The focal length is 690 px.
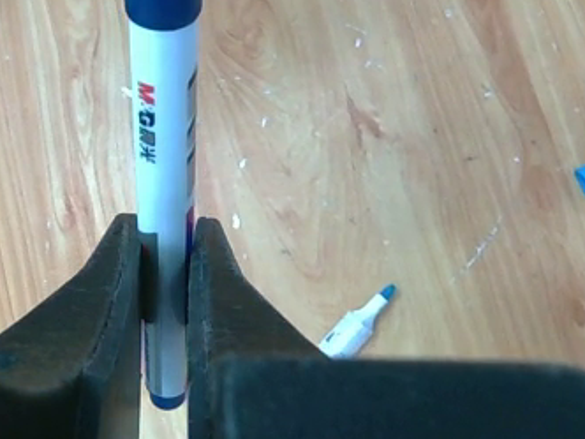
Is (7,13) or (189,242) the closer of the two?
(189,242)

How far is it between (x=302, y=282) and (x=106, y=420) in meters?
0.239

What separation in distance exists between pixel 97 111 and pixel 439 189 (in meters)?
0.163

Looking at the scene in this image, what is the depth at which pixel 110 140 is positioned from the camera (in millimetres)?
321

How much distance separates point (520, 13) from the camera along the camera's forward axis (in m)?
0.297

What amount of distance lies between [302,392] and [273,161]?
0.275 m

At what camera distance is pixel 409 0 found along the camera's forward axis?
1.000 feet

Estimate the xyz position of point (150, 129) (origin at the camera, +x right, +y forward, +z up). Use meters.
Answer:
(-0.022, 0.105, 0.014)

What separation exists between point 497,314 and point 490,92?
0.091 metres

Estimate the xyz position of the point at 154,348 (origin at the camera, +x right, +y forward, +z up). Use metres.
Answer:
(-0.025, 0.122, -0.023)

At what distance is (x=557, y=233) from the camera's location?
0.287m

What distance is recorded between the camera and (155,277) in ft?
0.396

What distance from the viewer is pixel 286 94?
31.0 centimetres

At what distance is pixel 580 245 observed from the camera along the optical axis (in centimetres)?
28.6

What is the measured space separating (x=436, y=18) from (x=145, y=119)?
22.8 centimetres

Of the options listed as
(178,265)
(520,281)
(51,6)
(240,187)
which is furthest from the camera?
(51,6)

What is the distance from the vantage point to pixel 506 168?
0.292 m

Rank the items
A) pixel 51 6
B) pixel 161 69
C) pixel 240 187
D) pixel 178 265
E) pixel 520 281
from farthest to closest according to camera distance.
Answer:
1. pixel 51 6
2. pixel 240 187
3. pixel 520 281
4. pixel 178 265
5. pixel 161 69

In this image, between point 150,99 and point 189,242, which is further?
point 189,242

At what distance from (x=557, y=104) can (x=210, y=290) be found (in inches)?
9.11

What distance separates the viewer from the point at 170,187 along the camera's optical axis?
11.3cm

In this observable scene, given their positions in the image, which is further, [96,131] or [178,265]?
[96,131]

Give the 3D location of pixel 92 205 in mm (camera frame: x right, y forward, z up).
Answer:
(-95, 319, 6)
